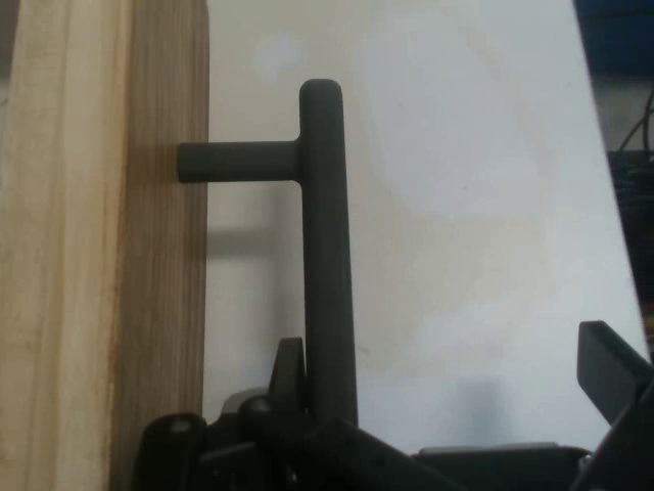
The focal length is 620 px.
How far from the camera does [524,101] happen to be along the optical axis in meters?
0.28

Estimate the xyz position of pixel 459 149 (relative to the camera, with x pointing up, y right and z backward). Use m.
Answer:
(0.043, 0.059, -0.277)

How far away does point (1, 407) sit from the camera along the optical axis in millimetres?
107

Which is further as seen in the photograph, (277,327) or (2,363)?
(277,327)

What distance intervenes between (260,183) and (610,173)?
0.15m

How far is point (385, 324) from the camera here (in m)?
0.26

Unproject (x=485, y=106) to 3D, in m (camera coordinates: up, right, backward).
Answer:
(0.063, 0.072, -0.282)

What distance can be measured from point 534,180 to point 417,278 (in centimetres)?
6.9

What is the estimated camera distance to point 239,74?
289 mm

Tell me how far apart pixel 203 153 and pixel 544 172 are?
0.530ft

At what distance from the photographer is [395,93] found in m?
0.28

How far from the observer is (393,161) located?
276 mm

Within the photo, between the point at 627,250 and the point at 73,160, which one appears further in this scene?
the point at 627,250

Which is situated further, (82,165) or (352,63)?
(352,63)

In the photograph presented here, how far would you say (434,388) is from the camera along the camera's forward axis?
249 millimetres

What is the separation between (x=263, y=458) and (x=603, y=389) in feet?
0.30

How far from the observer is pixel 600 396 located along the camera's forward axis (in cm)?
16.2

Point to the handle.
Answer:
[327,256]
